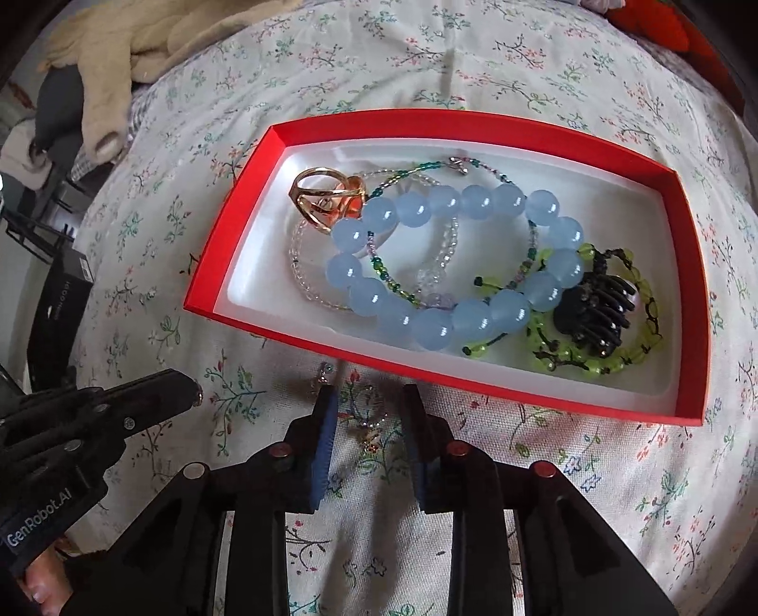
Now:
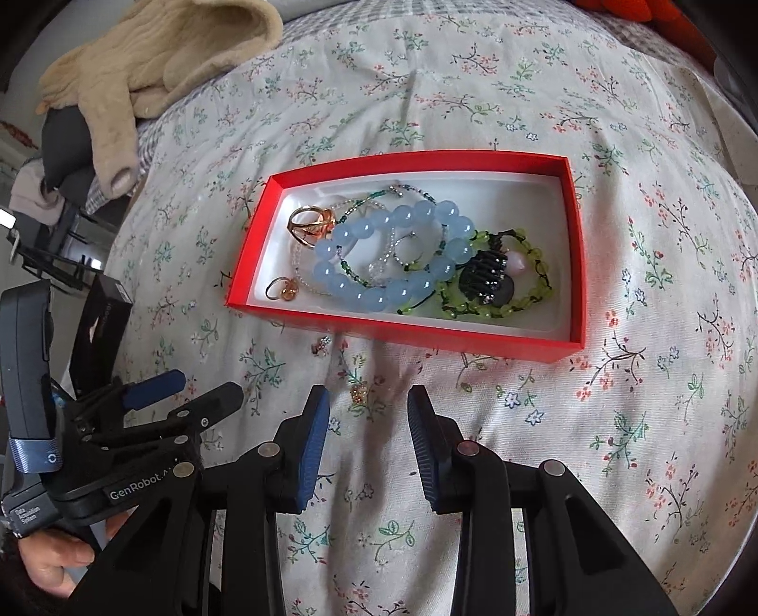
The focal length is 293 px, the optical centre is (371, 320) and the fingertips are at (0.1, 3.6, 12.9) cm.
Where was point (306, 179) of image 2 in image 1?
[320, 135]
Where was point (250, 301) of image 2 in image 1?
[221, 299]
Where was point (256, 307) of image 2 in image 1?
[229, 311]
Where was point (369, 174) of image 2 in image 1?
[416, 136]
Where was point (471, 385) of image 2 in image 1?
[529, 447]
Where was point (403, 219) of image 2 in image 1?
[477, 206]
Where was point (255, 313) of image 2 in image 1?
[226, 318]
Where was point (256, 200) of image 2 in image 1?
[246, 161]
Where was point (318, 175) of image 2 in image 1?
[339, 129]
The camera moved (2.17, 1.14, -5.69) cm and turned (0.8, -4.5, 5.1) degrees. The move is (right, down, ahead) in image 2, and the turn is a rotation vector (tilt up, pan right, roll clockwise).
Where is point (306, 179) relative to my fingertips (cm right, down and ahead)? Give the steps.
In image 1: (320, 135)
Lens distortion: too large to triangulate
Depth ≈ 17.1 cm
Right of the camera ≈ -4.2 cm
Down from the camera ≈ -9.2 cm
Offset = (right, down, depth) - fingertips = (-4.2, -9.2, 17.1) - (0.1, 3.6, 12.9) = (-4.3, -12.8, 4.2) cm
Between the fingers? no
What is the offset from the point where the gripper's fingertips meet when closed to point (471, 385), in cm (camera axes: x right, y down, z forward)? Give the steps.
In image 1: (529, 447)
Lens distortion: too large to triangulate
Depth ≈ 14.9 cm
Right of the camera ≈ 5.4 cm
Down from the camera ≈ 3.5 cm
Offset = (right, down, depth) - fingertips = (5.4, 3.5, 14.9) - (0.1, 3.6, 12.9) = (5.3, -0.1, 2.0) cm
Between the fingers? no
